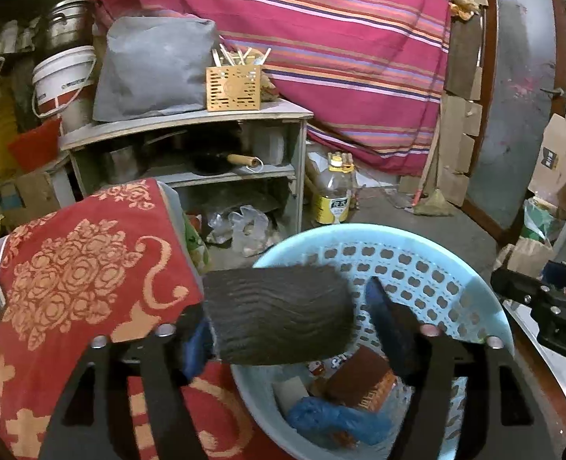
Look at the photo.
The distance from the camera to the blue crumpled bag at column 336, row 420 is 21 cm.
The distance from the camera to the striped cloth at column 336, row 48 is 80 cm.
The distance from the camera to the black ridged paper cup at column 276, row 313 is 9 cm.
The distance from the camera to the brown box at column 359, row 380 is 26 cm.
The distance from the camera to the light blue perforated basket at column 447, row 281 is 22 cm.
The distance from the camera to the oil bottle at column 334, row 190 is 100 cm.
